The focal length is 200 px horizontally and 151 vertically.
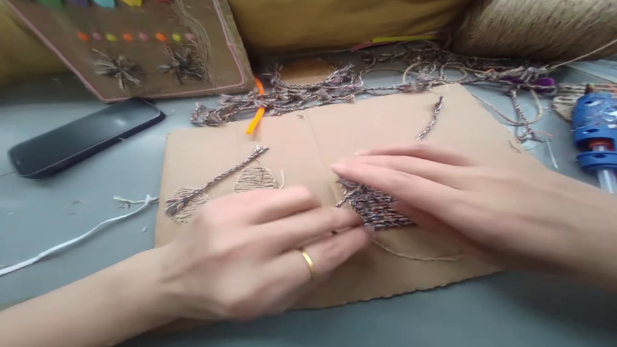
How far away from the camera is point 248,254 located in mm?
87

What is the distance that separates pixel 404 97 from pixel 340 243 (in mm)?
208

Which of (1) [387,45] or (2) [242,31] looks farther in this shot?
(1) [387,45]

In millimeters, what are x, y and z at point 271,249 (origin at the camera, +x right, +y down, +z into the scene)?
(-15, 43, 90)

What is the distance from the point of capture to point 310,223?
0.098m

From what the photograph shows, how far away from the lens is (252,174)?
7.19 inches

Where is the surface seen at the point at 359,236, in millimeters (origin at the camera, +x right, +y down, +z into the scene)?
(29, 46, 114)

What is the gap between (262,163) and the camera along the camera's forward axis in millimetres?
186

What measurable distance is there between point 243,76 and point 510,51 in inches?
12.31

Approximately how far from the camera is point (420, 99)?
19.8 centimetres

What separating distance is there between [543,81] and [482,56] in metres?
0.076

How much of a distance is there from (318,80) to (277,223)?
231 mm

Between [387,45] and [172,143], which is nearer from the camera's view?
[172,143]

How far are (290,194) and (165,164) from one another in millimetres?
171

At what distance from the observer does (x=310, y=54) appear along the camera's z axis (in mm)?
281

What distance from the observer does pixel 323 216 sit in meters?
0.102

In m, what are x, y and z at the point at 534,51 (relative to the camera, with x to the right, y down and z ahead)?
(0.249, -0.179, 0.184)

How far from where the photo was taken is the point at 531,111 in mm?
188

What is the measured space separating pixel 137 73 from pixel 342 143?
0.884ft

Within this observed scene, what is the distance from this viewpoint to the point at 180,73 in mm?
232
